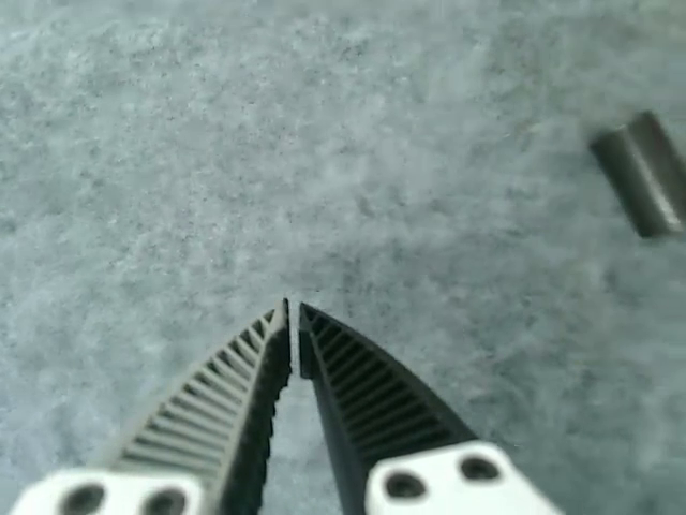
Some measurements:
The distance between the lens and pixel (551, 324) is 18 cm.
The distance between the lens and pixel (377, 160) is 18 cm.
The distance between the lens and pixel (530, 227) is 18 cm.
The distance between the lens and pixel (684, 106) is 17 cm.
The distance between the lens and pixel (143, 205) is 19 cm.
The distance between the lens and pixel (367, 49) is 18 cm.
